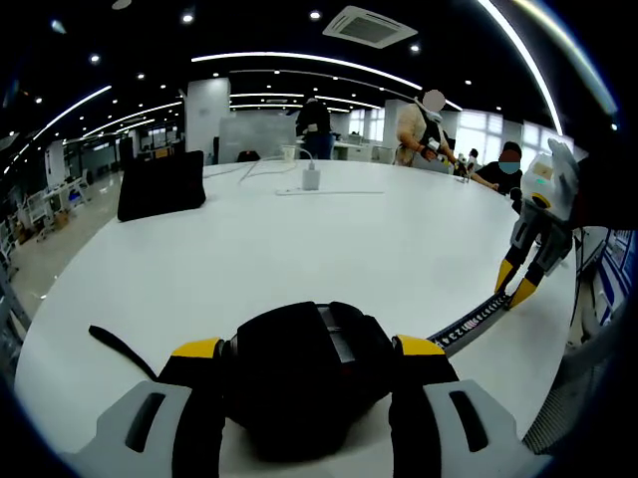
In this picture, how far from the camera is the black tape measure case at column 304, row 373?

6.3 centimetres

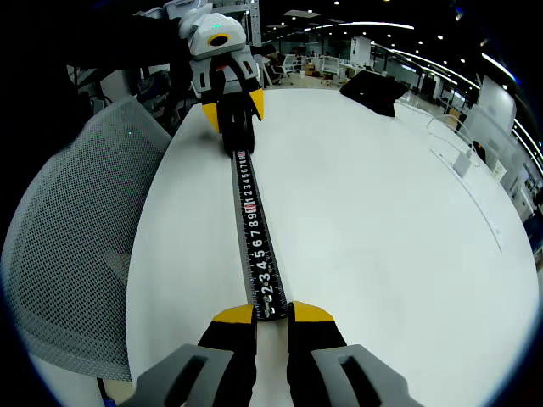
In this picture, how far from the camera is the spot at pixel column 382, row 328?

10.7 centimetres

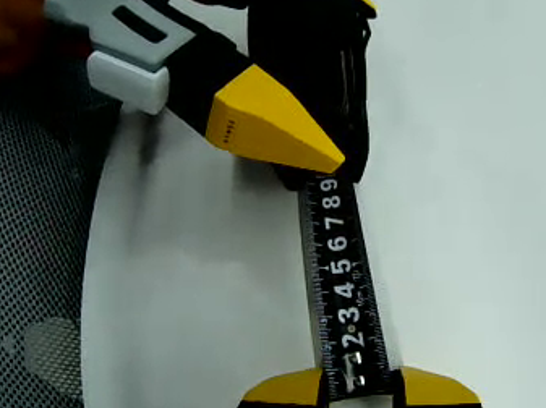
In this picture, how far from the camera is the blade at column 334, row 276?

11.9 centimetres

